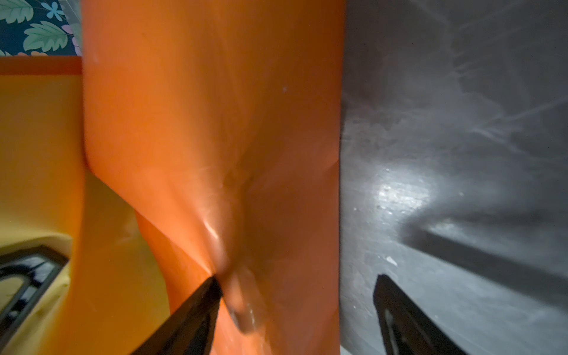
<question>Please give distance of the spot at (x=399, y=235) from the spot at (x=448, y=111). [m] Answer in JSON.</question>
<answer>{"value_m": 0.060}</answer>
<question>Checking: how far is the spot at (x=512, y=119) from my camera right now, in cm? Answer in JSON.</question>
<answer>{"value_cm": 6.3}</answer>
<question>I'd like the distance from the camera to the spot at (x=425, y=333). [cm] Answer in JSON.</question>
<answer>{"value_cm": 6.1}</answer>
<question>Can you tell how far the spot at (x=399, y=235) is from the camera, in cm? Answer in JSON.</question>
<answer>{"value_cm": 10.2}</answer>
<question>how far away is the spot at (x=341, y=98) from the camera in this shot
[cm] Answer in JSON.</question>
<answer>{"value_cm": 9.4}</answer>
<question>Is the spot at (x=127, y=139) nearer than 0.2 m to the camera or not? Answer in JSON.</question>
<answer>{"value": true}</answer>
